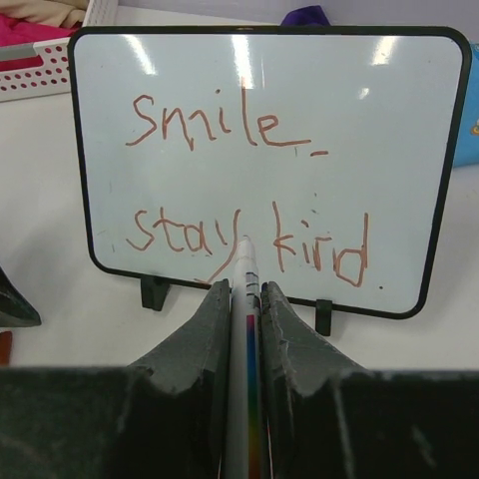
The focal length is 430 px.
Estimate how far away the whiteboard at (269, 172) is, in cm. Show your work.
Physical size ≈ 29.3 cm
Opposite edges: (81, 172), (448, 172)
Apparent size = 448 - 81 = 367 px
Distance = focal length · physical size / apparent size = 430 · 29.3 / 367 = 34.3 cm
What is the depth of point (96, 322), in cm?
39.7
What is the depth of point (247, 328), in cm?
11.7
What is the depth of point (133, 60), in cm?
32.8
